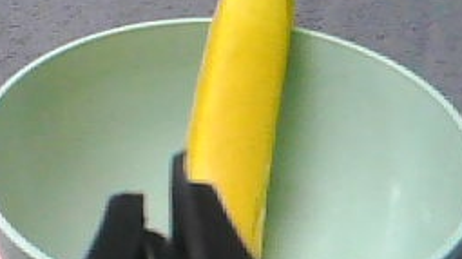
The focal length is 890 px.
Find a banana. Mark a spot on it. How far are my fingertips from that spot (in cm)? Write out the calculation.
Where the fingertips would meet: pixel (171, 258), depth ≈ 11.7 cm
Banana: pixel (249, 38), depth ≈ 39.7 cm
Forward = object depth - fingertip depth = 39.7 - 11.7 = 28.0 cm
Right of the fingertips ≈ 4.2 cm
Down from the fingertips ≈ -2.1 cm
Total distance = √(forward² + right² + down²) = √(28.0² + 4.2² + (-2.1)²) = 28.4 cm
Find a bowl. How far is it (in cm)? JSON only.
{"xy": [377, 180], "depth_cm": 40.8}
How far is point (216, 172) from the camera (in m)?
0.383
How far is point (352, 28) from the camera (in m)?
0.651
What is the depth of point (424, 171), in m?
0.381
